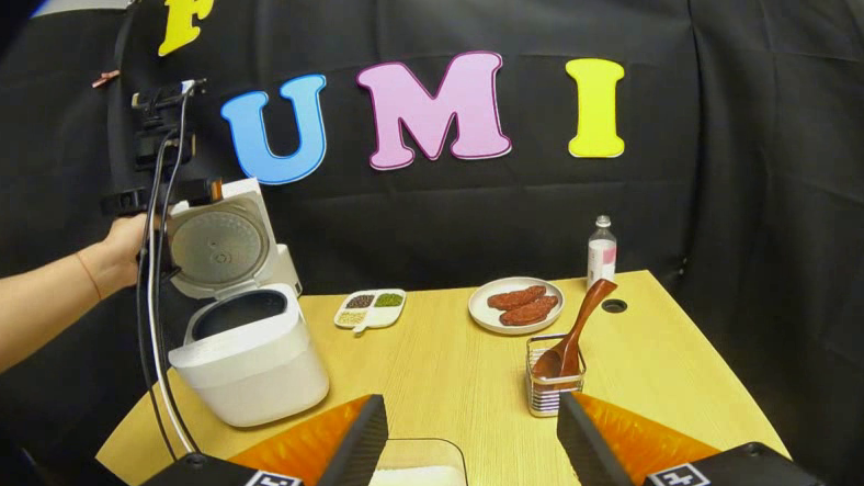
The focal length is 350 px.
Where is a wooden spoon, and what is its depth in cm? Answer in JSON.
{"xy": [556, 364], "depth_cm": 43.9}
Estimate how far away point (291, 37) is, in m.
0.67
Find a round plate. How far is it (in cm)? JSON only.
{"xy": [507, 284], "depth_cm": 78.2}
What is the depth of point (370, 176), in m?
0.84
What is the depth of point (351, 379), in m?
0.55
